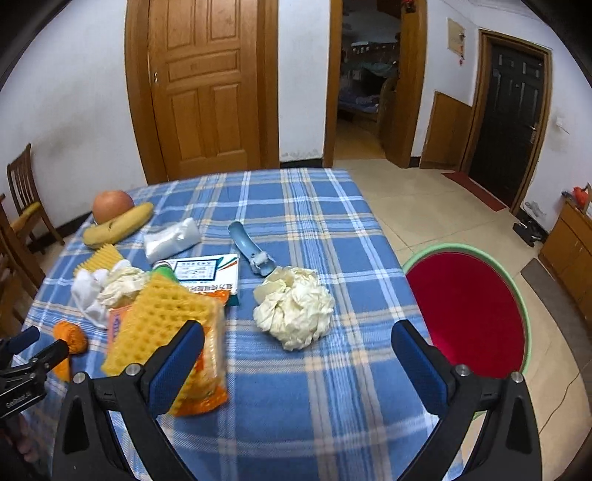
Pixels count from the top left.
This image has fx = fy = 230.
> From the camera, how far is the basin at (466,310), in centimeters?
~32.2cm
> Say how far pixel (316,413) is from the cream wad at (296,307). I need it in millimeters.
~80mm
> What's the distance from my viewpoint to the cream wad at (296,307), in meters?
~0.152m
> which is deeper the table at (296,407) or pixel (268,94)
pixel (268,94)
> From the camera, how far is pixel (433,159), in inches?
~78.6in
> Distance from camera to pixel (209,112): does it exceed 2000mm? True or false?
false
